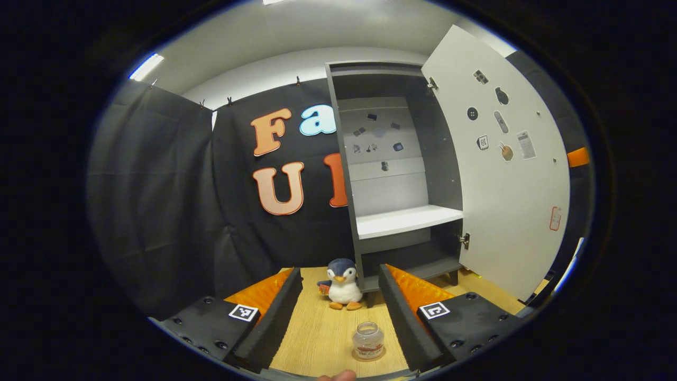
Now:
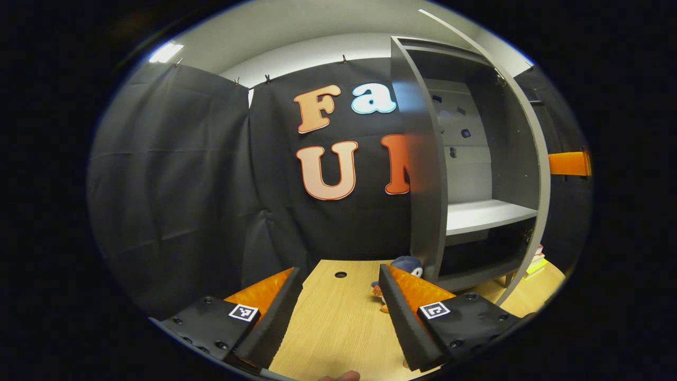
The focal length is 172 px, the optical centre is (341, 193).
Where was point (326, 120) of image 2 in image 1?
[277, 143]
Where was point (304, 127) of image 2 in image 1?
[258, 150]
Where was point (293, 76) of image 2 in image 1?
[252, 99]
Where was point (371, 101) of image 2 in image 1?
[317, 123]
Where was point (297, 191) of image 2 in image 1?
[255, 208]
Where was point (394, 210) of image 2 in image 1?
[338, 221]
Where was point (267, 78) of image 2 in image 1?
[229, 101]
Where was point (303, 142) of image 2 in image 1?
[258, 164]
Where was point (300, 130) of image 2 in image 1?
[255, 153]
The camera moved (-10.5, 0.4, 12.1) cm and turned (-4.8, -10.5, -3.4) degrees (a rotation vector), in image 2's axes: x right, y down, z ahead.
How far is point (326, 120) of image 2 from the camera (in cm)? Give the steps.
Same point in image 1: (277, 143)
Lens distortion: too large to triangulate
Depth ≈ 83.4 cm
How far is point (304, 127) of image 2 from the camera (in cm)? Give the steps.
Same point in image 1: (258, 150)
Lens distortion: too large to triangulate
Depth ≈ 85.6 cm
